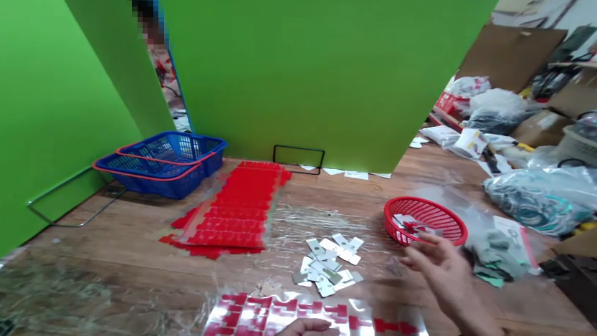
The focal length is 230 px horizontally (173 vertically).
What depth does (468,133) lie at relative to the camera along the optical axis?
3.173ft

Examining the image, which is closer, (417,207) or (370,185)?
(417,207)

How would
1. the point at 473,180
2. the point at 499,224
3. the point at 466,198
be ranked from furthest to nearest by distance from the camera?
the point at 473,180 → the point at 466,198 → the point at 499,224

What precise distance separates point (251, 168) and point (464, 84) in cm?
155.0

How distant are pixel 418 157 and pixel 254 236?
0.759 m

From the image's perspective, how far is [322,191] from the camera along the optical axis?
606 mm

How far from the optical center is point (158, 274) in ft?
1.193

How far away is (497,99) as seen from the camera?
1.192m

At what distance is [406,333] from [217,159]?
0.610 metres

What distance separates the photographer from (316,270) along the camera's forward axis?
1.240 ft

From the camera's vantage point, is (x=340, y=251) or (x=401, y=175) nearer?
(x=340, y=251)

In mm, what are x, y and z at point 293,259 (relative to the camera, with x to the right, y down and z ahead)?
(-9, 224, 400)

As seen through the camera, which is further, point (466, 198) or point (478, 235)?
point (466, 198)

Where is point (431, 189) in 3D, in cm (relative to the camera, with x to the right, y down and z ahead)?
(41.6, 8.8, 67.7)

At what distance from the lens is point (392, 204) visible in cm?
49.6

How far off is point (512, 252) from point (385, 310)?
1.179ft

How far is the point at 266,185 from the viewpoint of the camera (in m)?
0.595

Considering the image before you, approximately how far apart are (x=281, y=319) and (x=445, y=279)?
24.0 centimetres

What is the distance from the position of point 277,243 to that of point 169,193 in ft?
0.923

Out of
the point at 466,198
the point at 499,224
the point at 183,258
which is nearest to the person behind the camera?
the point at 183,258

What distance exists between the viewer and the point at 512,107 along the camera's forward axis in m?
1.090

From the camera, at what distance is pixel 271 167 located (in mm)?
672

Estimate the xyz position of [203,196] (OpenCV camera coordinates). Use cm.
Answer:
(-22.3, 9.1, 54.4)
